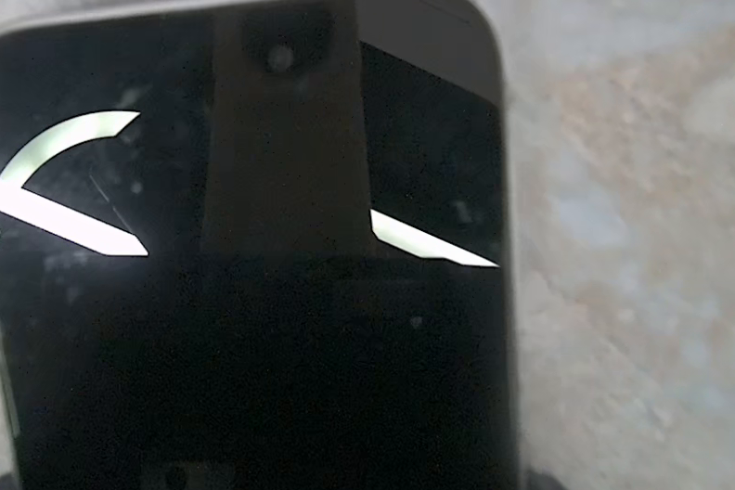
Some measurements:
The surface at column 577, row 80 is 0 millimeters above the counter.
